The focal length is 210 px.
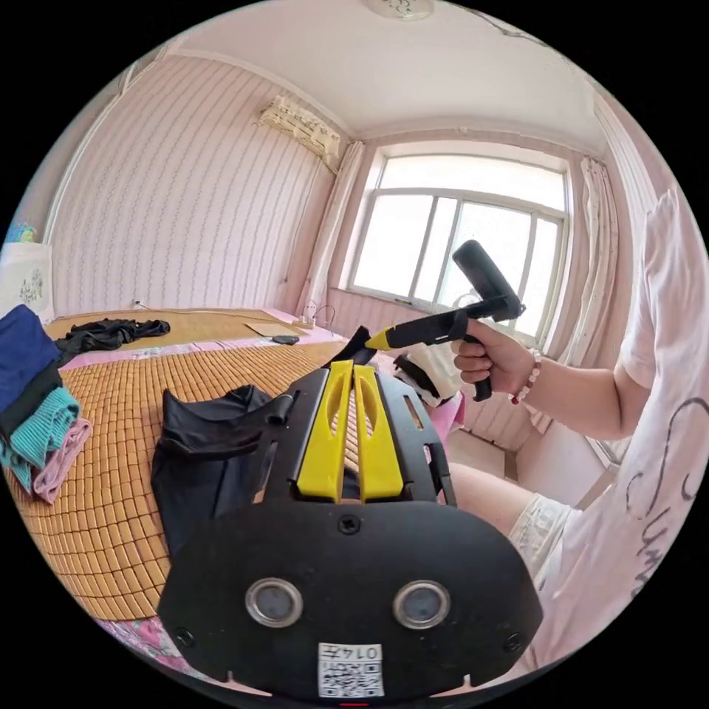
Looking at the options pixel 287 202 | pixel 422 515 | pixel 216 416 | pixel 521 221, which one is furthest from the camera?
pixel 287 202

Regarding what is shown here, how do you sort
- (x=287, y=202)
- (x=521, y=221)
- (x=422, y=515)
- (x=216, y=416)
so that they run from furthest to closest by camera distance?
(x=287, y=202)
(x=521, y=221)
(x=216, y=416)
(x=422, y=515)

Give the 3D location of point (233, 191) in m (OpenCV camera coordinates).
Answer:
(-1.238, -1.704, 1.439)

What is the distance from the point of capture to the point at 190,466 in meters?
0.312

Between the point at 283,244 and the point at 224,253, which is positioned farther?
the point at 283,244

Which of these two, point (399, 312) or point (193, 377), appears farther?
point (399, 312)

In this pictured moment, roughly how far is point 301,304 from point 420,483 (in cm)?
273.8

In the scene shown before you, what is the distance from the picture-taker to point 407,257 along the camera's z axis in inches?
88.20

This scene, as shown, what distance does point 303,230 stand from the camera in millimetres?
2316

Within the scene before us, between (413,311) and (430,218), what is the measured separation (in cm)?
118.6

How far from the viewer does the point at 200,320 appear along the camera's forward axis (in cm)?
132.1

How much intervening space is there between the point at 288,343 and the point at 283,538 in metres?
1.352

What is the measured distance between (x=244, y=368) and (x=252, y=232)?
73.40 inches

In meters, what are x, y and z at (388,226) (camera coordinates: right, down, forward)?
(0.414, -1.714, 2.299)

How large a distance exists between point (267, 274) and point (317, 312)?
79.3 centimetres

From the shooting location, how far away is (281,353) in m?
1.125

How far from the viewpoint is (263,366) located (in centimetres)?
90.3

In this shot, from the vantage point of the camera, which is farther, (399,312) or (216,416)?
(399,312)

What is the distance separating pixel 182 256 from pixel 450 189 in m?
2.957

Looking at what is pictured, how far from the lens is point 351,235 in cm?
237.0

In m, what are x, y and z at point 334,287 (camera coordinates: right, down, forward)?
(-0.275, -0.951, 2.573)

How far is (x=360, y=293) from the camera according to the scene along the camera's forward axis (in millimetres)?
2376

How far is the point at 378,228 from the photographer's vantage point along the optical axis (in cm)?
237.6
